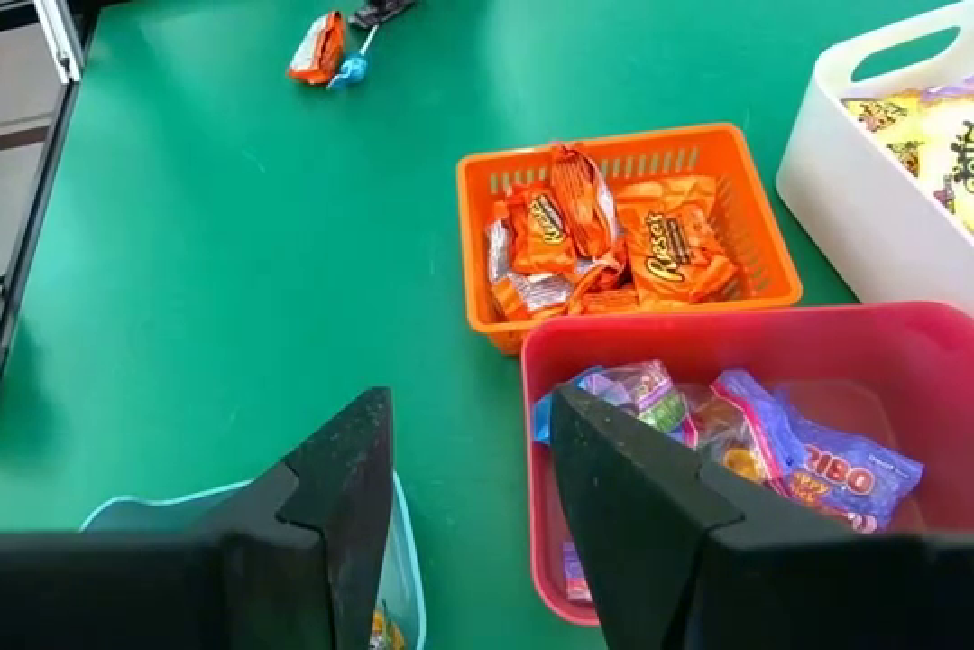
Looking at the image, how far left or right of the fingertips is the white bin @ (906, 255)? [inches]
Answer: For the white bin @ (906, 255): 8.6 inches to the right.
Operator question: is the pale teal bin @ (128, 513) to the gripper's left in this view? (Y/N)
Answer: Y
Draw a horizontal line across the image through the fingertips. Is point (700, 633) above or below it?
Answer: Point (700, 633) appears below the fingertips in the image.
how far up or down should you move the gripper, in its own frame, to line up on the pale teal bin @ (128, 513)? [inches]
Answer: The up/down offset of the pale teal bin @ (128, 513) from the tool axis, in gripper coordinates, is 4.9 inches down.
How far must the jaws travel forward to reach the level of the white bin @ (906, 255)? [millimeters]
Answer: 170 millimeters ahead.
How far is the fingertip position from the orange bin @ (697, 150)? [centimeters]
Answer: Estimated at 28.1 centimeters.
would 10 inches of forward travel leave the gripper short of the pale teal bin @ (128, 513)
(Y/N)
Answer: N
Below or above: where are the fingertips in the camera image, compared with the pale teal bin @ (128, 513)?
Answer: The fingertips appear above the pale teal bin @ (128, 513) in the camera image.
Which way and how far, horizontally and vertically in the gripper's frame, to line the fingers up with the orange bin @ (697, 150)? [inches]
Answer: To center the orange bin @ (697, 150) on the tool axis, the gripper moves 5.7 inches to the right and 1.2 inches up.
